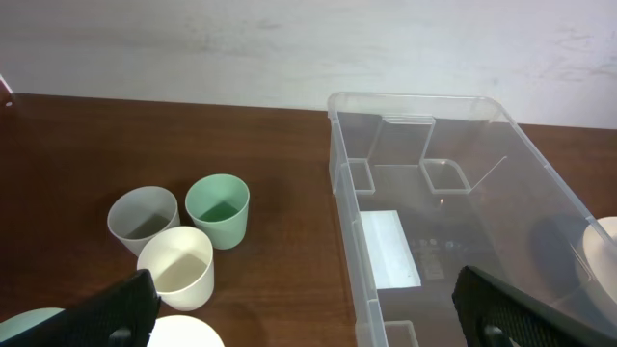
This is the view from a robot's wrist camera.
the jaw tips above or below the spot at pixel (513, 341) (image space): Above.
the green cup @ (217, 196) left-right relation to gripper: Left.
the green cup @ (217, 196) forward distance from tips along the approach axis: 0.30 m.
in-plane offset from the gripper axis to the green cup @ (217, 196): 0.13 m to the left, then 0.14 m down.
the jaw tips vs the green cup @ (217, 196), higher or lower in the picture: Lower.
